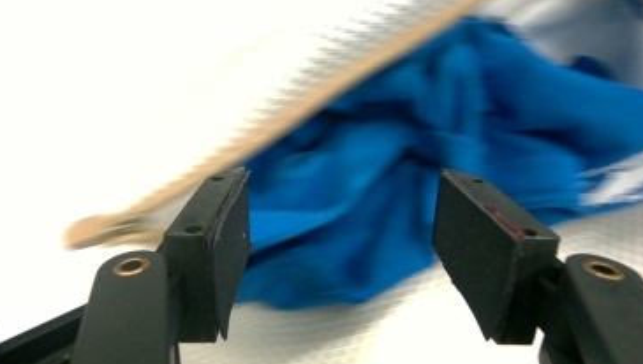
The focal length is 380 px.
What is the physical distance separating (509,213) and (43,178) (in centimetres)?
20.7

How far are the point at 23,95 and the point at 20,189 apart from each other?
0.08m

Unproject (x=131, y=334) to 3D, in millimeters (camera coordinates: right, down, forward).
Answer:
(-26, 21, 51)

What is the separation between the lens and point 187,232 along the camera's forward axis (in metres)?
0.07

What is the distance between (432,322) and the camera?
145 millimetres

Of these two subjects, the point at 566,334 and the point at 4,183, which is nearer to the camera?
the point at 566,334

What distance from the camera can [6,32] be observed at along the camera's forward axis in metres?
0.28

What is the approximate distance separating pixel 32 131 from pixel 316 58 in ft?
0.57

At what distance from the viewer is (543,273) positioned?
72 millimetres

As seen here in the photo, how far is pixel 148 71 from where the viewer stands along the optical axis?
0.24m

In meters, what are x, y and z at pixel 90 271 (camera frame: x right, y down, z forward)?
(-0.095, 0.037, 0.152)

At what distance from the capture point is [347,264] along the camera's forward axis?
14.6cm

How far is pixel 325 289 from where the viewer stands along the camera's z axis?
5.59 inches

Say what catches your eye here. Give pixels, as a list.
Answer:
- blue cloth (462, 118)

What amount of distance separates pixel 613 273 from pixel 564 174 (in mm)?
125

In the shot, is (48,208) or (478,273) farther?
(48,208)

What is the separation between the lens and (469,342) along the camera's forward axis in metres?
0.14

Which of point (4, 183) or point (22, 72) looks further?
point (22, 72)
